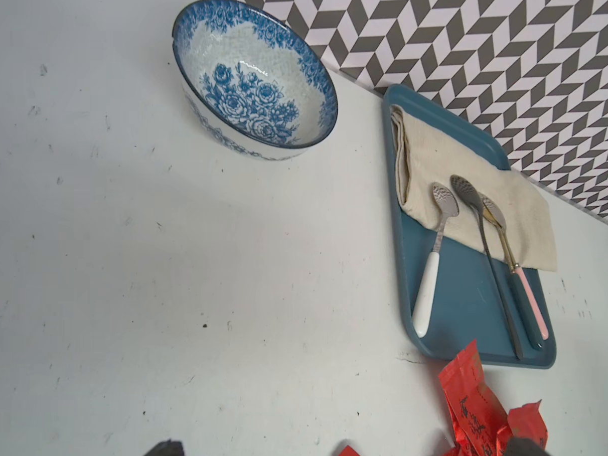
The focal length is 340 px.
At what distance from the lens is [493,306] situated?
1.241 feet

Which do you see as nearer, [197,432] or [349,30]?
[197,432]

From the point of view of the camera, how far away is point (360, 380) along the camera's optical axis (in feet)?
0.857

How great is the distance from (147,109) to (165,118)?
13mm

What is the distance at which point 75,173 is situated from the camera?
224 mm

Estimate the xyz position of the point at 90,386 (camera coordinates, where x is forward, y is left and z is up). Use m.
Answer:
(0.183, 0.116, -0.081)

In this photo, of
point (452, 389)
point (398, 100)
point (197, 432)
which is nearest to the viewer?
point (197, 432)

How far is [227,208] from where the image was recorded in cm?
26.6

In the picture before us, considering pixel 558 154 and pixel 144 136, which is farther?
pixel 558 154

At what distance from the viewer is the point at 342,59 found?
0.403m

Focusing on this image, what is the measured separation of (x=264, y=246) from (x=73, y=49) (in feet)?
0.633

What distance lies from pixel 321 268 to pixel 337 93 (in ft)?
0.703

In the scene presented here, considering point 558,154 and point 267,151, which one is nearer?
point 267,151

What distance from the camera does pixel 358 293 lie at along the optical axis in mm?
294

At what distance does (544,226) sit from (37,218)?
0.522m

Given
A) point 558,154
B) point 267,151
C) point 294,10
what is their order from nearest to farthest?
point 267,151 → point 294,10 → point 558,154

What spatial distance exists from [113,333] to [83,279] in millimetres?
35

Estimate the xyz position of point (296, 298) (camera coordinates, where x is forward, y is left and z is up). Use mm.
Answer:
(263, 5, -53)

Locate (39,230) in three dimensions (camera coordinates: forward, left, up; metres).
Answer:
(0.202, 0.154, -0.002)

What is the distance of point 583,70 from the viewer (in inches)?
16.39

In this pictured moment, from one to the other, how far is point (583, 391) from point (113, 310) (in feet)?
1.727

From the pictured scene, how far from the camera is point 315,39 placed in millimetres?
381

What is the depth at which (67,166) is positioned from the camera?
224 mm
